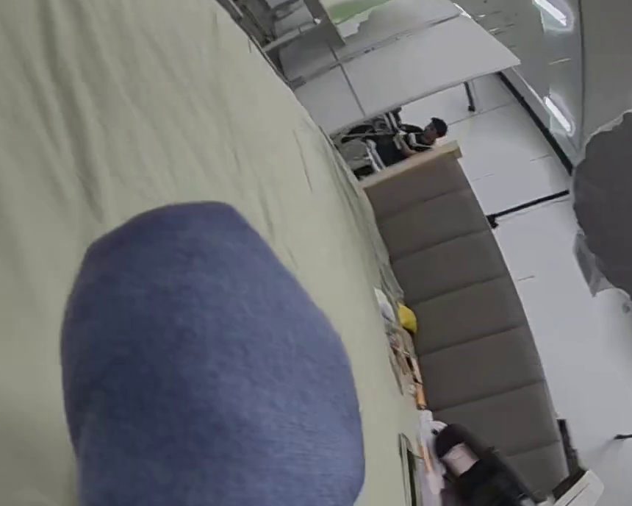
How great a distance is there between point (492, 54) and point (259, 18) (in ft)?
8.691

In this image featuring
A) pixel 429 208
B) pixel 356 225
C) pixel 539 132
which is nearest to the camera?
pixel 356 225

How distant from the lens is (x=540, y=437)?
94.6 centimetres

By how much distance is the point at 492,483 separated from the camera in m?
0.288

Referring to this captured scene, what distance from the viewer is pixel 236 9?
3391 millimetres

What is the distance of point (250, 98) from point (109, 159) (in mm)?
429

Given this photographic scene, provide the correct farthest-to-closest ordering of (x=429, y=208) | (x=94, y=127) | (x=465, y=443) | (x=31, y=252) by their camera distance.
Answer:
(x=429, y=208), (x=465, y=443), (x=94, y=127), (x=31, y=252)

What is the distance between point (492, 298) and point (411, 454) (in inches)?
22.89

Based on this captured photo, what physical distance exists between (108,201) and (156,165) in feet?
0.250

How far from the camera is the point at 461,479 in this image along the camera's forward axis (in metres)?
0.300

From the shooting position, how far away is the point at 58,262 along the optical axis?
6.84 inches

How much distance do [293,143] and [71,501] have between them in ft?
2.340

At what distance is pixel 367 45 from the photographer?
11.355ft

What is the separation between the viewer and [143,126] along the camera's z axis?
0.303m

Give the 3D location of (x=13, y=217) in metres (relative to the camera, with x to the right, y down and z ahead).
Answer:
(-0.135, -0.025, 0.158)

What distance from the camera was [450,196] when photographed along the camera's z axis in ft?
4.353

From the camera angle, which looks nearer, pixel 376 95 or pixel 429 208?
pixel 429 208

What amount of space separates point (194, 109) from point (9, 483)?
0.385 metres

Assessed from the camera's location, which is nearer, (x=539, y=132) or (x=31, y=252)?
(x=31, y=252)

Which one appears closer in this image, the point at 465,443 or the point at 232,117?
the point at 465,443

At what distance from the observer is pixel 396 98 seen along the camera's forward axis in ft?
9.545

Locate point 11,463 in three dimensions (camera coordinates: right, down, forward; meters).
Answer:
(-0.110, 0.071, 0.109)

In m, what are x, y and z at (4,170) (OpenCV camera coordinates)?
(-0.144, -0.050, 0.163)
